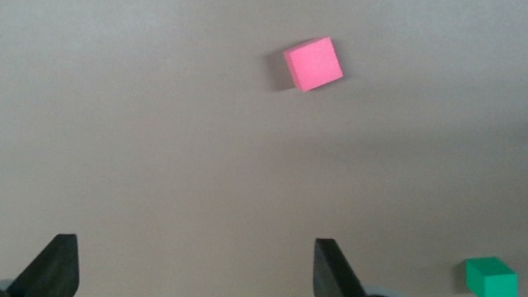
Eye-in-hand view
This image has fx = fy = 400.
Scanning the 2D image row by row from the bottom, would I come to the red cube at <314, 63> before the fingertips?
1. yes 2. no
2
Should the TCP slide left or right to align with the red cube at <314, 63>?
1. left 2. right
2
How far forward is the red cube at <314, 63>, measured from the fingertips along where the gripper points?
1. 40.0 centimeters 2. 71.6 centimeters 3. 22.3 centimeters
1
